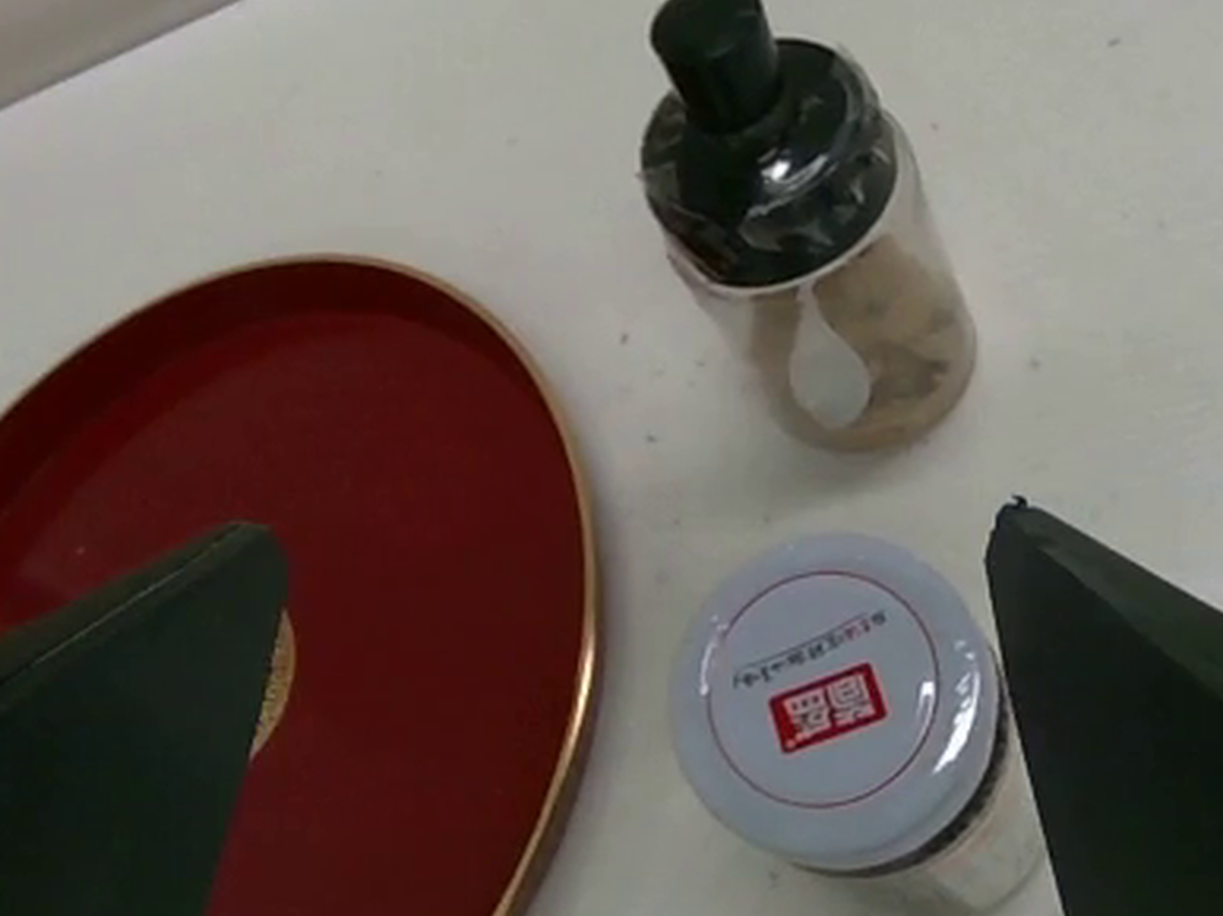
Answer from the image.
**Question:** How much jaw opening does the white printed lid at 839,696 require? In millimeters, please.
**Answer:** To grasp the white printed lid at 839,696, the gripper must open about 61 mm.

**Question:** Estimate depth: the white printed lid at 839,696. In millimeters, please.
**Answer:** The z-distance from the camera to the white printed lid at 839,696 is 226 mm.

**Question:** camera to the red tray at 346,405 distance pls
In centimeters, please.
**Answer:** Measured from the camera, the red tray at 346,405 is 43.6 cm away.

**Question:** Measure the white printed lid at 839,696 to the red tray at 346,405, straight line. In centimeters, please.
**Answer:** Measured point to point, the white printed lid at 839,696 and the red tray at 346,405 are 26.0 cm apart.

